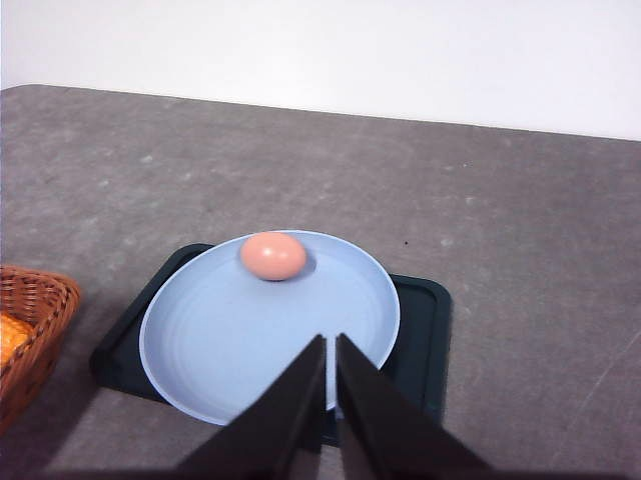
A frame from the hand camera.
The egg is approximately 5.7 cm in width.
